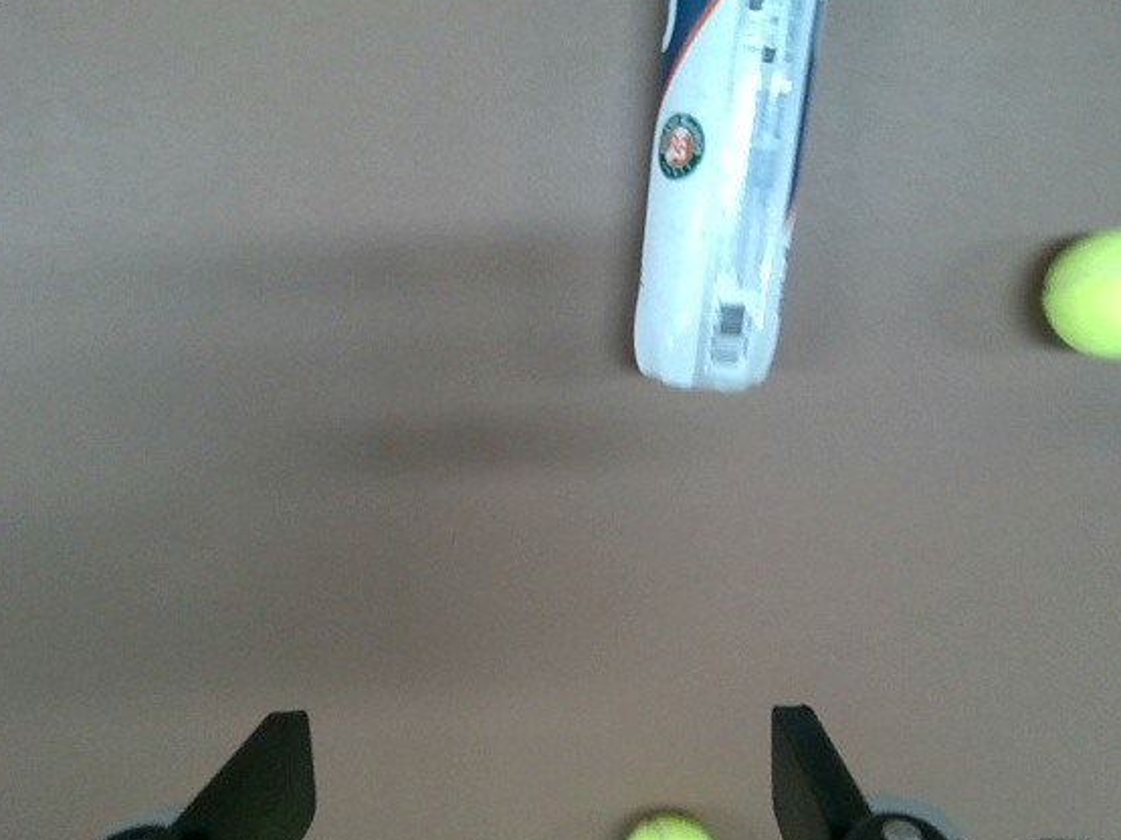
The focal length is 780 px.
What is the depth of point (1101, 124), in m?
0.412
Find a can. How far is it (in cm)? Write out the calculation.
Location: (724, 211)
Edges: (654, 155), (798, 172)
Apparent size = sqrt((798 - 654)^2 + (172 - 155)^2) = 145 px
True size: about 6.8 cm
Depth = focal length * true size / apparent size = 780 * 6.8 / 145 = 36.6 cm
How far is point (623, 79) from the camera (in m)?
0.413
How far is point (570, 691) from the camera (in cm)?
52.7
